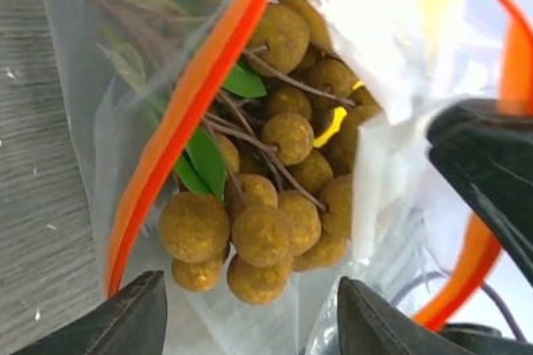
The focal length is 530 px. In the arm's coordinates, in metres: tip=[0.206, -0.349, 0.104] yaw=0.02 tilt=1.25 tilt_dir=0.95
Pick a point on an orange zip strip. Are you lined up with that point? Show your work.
Orange zip strip: pixel (525, 76)
Spot straight below the gripper: (35, 268)
Offset right in the image ~ -0.008 m, ignoring height (the point only appears right of the landing spot because of the viewpoint)
Offset up in the image ~ 0.049 m
Image right, in the arm's axes = (cos(yaw), sin(yaw)) = (cos(0.02), sin(0.02)) = (1.000, 0.020)
Image up, in the arm's axes = (-sin(yaw), cos(yaw)) = (-0.020, 1.000)
Move = offset right * image right + offset up * image up = -0.008 * (1.000, 0.020) + 0.049 * (-0.020, 1.000) = (-0.009, 0.049) m
Target = tip + move = (0.206, -0.349) + (-0.009, 0.049) = (0.197, -0.300) m
Distance to move = sqrt((-0.009)**2 + 0.049**2) = 0.050 m
Lined up (within 0.02 m)? 0.050 >= 0.02, so no
